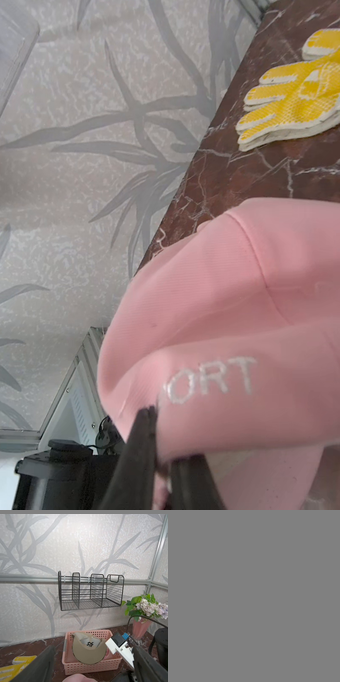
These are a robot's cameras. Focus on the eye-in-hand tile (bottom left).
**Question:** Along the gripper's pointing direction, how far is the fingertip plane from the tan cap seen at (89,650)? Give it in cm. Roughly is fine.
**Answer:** Around 24 cm.

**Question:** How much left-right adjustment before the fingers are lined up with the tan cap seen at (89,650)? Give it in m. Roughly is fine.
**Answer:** 0.02 m to the left.

